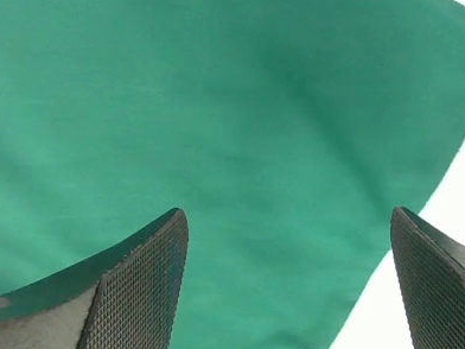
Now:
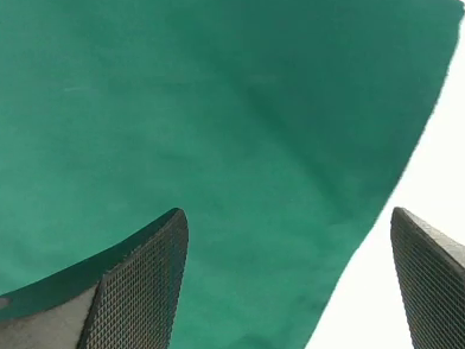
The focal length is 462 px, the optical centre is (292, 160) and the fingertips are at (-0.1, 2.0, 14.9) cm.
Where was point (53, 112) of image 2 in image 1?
[120, 108]
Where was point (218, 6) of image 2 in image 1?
[282, 17]
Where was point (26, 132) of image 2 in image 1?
[92, 125]
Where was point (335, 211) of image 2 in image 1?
[374, 213]
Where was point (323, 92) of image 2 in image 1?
[373, 101]
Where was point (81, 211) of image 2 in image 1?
[137, 205]
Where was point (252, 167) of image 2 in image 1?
[300, 169]
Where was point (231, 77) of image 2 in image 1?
[288, 83]
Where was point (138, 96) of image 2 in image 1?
[199, 96]
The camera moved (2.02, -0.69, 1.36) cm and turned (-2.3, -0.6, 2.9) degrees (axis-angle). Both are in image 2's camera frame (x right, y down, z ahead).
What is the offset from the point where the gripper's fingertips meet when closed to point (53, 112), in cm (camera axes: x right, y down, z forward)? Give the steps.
In image 1: (120, 108)
Lens distortion: small
Without the rotation = (120, 108) rotated by (2.3, 0.6, -2.9) degrees = (122, 98)
Parallax in x = 122 − 53 = 69 px
Pixels from centre = 122 − 292 = -170 px
Depth = (focal length × move right − pixels from centre × move ahead) ÷ parallax = (462 × 2.02 − (-170) × 1.36) ÷ 69 = (933.24 − (-231.2)) ÷ 69 = 1164.44 ÷ 69 = 16.9 cm
Right of the camera = (x − centre x) × depth ÷ focal length = (53 − 292) × 16.9 ÷ 462 = -8.7 cm
Down from the camera = (y − centre y) × depth ÷ focal length = (112 − 160) × 16.9 ÷ 462 = -1.8 cm
From the fingertips = (right, down, depth) − fingertips = (-8.7, -1.8, 16.9) − (-0.1, 2.0, 14.9) = (-8.6, -3.8, 2.0) cm
Would the fingertips close on that exact spot? no
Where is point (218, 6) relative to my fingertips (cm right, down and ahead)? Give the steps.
In image 1: (282, 17)
Lens distortion: small
Without the rotation = (282, 17) rotated by (2.3, 0.6, -2.9) degrees = (279, -3)
Parallax in x = 279 − 218 = 61 px
Pixels from centre = 279 − 292 = -13 px
Depth = (focal length × move right − pixels from centre × move ahead) ÷ parallax = (462 × 2.02 − (-13) × 1.36) ÷ 61 = (933.24 − (-17.68)) ÷ 61 = 950.92 ÷ 61 = 15.6 cm
Right of the camera = (x − centre x) × depth ÷ focal length = (218 − 292) × 15.6 ÷ 462 = -2.5 cm
Down from the camera = (y − centre y) × depth ÷ focal length = (6 − 160) × 15.6 ÷ 462 = -5.2 cm
From the fingertips = (right, down, depth) − fingertips = (-2.5, -5.2, 15.6) − (-0.1, 2.0, 14.9) = (-2.4, -7.2, 0.7) cm
Would the fingertips close on that exact spot? no
